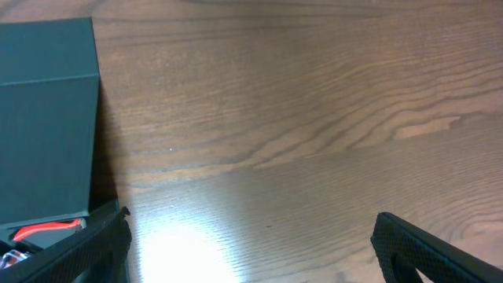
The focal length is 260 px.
### To grab the container at (47, 118), do I steer left or right?
left

### In gripper-forward terms, how far away is the container at (47, 118) from the tips, in meters?
0.219 meters

